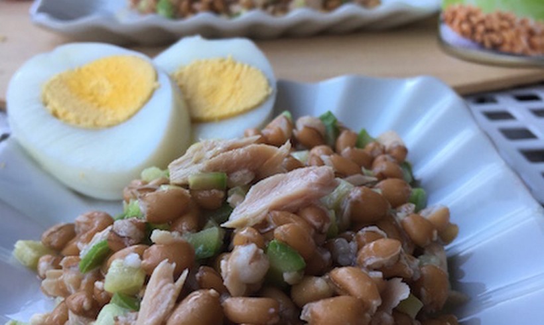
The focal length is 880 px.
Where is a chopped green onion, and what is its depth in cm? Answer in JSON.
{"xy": [282, 260], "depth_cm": 17.4}
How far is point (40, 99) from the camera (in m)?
0.243
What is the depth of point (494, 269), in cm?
19.1
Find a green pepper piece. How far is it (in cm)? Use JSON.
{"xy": [30, 252], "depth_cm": 20.3}
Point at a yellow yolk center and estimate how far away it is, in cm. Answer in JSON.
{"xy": [100, 91], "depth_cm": 24.5}
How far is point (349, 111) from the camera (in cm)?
25.3
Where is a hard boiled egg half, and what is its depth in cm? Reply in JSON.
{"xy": [97, 116], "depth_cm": 23.9}
